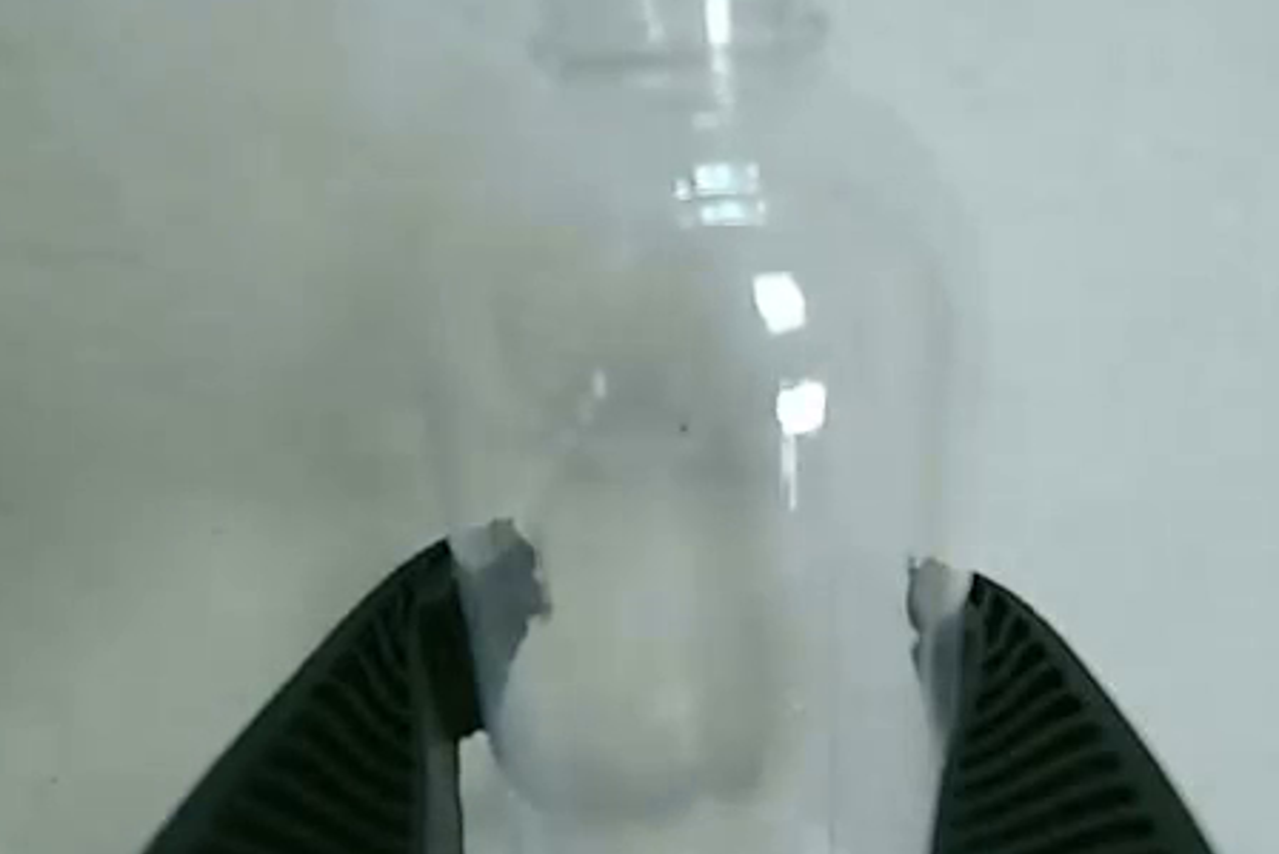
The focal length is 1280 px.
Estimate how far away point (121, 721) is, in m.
0.14
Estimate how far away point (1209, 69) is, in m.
0.14
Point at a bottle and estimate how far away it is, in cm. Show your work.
Position in the image: (698, 375)
Endpoints: (451, 498), (950, 487)
Span in pixels = √((950 − 451)² + (498 − 487)²) = 499 px
True span ≈ 5.7 cm
Depth = focal length × true span ÷ span in pixels = 1280 × 5.7 ÷ 499 = 14.6 cm
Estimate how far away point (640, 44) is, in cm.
12.8
